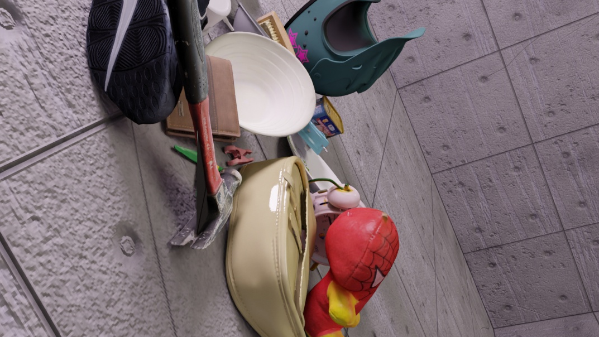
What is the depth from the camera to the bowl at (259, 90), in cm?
72.9
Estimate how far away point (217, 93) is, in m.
0.616
